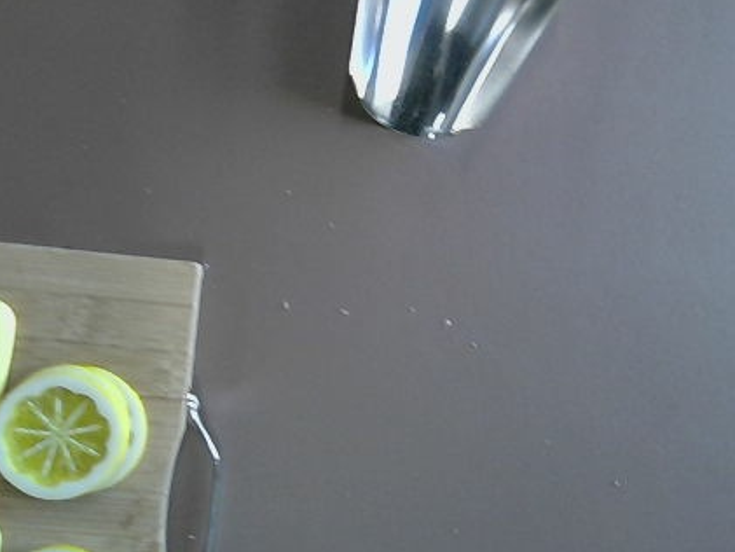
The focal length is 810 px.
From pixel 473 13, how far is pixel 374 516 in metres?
0.23

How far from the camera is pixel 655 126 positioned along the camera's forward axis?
0.39 m

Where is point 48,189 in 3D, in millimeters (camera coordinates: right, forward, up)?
(-141, 350, 38)

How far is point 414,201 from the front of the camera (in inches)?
14.57

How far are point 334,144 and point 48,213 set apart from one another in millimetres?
131

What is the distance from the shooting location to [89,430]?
0.32m

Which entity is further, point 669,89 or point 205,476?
point 669,89

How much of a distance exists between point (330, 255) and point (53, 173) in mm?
128

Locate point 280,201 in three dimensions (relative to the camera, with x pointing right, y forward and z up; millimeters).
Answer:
(-39, 362, 33)

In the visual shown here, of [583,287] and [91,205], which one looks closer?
[91,205]

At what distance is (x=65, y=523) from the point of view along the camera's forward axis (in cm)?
33.3

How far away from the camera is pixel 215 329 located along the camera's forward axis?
14.09 inches

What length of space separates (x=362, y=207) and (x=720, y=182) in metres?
0.17

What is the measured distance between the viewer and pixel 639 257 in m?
0.38

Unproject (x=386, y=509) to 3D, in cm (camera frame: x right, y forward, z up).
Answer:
(0.9, 36.6, -10.6)

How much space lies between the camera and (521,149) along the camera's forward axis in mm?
377

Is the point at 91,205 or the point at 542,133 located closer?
the point at 91,205

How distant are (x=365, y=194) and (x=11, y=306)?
161 millimetres

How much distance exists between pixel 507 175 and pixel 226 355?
0.499 feet

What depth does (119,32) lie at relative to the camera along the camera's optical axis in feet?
1.16

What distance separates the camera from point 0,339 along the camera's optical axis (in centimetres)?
32.5
